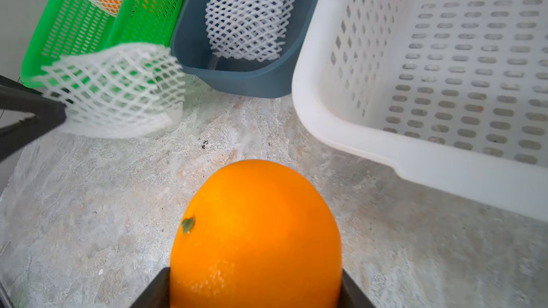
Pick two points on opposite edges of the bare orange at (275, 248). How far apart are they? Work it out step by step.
Actual size ≈ 6.1 cm
Endpoints: (172, 248), (341, 248)
Size in pixels = 341 − 172 = 169 px
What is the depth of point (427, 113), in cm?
18.5
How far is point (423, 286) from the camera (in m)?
0.164
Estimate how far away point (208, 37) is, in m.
0.286
